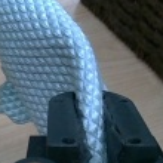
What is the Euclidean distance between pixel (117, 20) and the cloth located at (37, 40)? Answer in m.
0.159 m.
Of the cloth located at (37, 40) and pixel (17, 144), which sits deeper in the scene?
Pixel (17, 144).
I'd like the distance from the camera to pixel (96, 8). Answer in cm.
27.3 cm.
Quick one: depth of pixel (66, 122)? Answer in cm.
8.6 cm.
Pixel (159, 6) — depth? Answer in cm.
21.7 cm.
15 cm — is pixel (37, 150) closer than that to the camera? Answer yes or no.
Yes.
